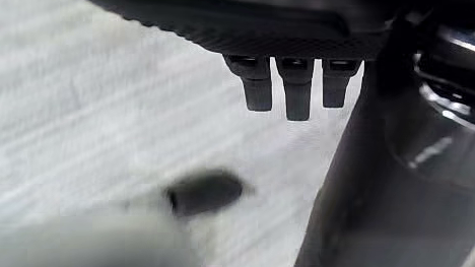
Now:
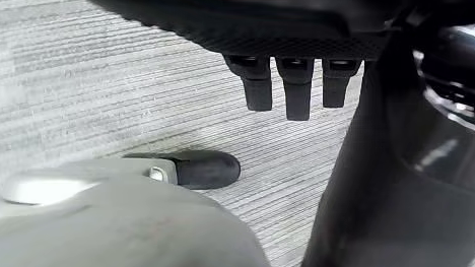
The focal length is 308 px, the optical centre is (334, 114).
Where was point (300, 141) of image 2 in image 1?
[295, 142]
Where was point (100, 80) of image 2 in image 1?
[80, 133]
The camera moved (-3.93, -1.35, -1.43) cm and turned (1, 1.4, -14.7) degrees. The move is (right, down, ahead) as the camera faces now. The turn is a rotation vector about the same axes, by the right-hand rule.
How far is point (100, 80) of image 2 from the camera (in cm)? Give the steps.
Same point in image 1: (80, 133)
Lens distortion: small
Corrected for the turn = (80, 133) rotated by (-1, -1.4, 14.7) degrees = (70, 71)
Disparity in x = 70 - 100 = -30 px
Pixels from centre = 70 - 334 = -264 px
Depth = (focal length * move right - pixels from centre * move ahead) / disparity = (308 * (-3.93) - (-264) * (-1.43)) / (-30) = (-1210.44 - 377.52) / (-30) = -1587.96 / (-30) = 52.9 cm
